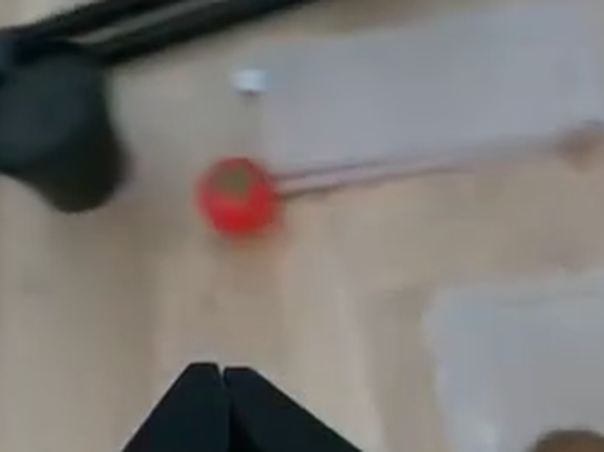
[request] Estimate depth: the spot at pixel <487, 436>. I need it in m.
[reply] About 0.471 m
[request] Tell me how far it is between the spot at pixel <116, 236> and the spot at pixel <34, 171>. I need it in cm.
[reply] About 8.4 cm
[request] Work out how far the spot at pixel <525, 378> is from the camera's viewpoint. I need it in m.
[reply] About 0.485 m
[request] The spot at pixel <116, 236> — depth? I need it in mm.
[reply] About 599 mm
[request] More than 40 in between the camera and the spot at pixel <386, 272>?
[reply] No
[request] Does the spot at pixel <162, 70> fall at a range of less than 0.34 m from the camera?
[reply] No
